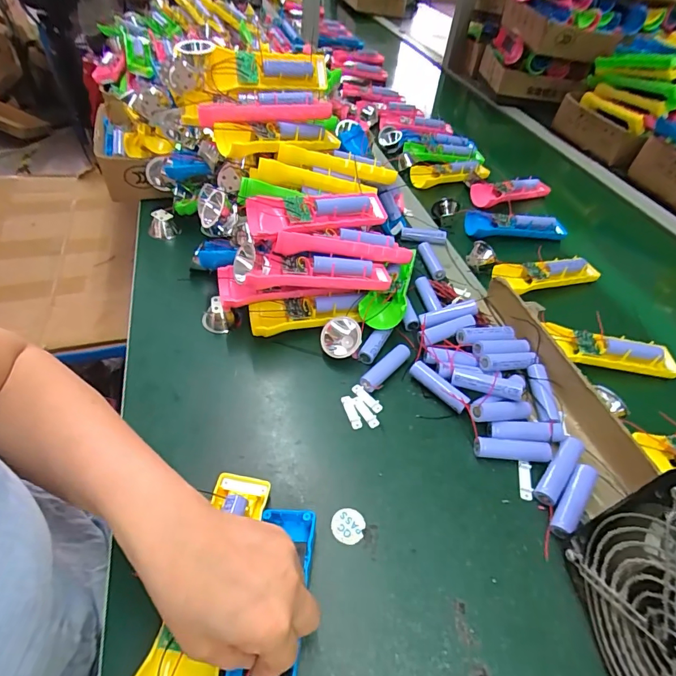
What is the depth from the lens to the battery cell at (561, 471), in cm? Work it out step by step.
Edge pixels: (578, 439), (541, 504)
Actual span parallel to the image plane ≈ 6.5 cm
Span in the image = sqrt((578 - 541)^2 + (504 - 439)^2) = 75 px
Focal length ≈ 410 px
Depth = focal length * actual span / span in the image = 410 * 6.5 / 75 = 35.5 cm
